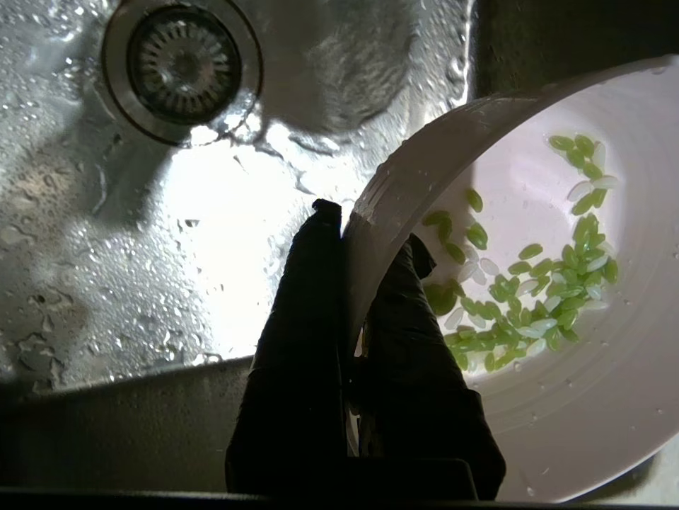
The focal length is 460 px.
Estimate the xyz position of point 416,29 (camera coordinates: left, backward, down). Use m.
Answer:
(-0.062, -0.379, -0.181)

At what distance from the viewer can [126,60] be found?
345 mm

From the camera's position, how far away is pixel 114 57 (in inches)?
13.45

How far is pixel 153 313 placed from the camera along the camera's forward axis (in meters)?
0.425

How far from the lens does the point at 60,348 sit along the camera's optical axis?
41.3cm

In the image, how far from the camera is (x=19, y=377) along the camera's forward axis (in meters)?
0.411

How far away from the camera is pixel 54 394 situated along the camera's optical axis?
1.387 ft

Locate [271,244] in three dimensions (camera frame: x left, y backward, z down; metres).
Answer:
(0.064, -0.429, -0.010)

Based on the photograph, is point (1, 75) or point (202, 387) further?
point (202, 387)

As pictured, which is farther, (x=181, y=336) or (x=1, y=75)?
(x=181, y=336)

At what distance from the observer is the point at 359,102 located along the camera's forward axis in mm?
387

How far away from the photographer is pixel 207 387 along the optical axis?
443 millimetres

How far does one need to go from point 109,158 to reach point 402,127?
250 millimetres

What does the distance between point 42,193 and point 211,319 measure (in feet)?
0.606

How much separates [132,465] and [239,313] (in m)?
0.163

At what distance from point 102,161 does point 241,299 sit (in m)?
0.175

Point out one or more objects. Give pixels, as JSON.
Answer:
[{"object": "bowl", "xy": [610, 341]}]
